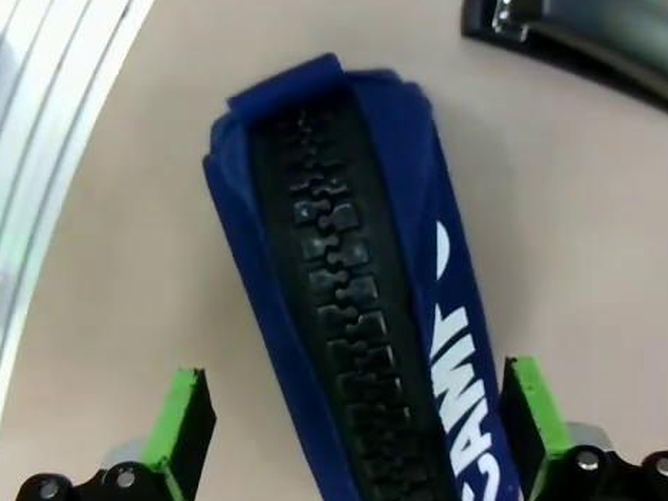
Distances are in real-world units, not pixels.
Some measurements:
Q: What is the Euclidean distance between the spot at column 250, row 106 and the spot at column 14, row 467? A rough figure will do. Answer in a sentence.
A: Between the spot at column 250, row 106 and the spot at column 14, row 467, the distance is 0.25 m.
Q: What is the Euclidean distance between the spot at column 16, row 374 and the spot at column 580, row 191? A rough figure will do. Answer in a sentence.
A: Between the spot at column 16, row 374 and the spot at column 580, row 191, the distance is 0.27 m.
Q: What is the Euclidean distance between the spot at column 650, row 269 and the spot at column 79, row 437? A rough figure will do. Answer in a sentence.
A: Between the spot at column 650, row 269 and the spot at column 79, row 437, the distance is 0.28 m.
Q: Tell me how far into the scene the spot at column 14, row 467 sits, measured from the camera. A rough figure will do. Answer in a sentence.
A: Relative to the camera, the spot at column 14, row 467 sits at a depth of 0.24 m.
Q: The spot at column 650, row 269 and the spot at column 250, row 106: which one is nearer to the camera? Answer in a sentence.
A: In this photo, of the spot at column 650, row 269 and the spot at column 250, row 106, the one closer to the camera is the spot at column 250, row 106.
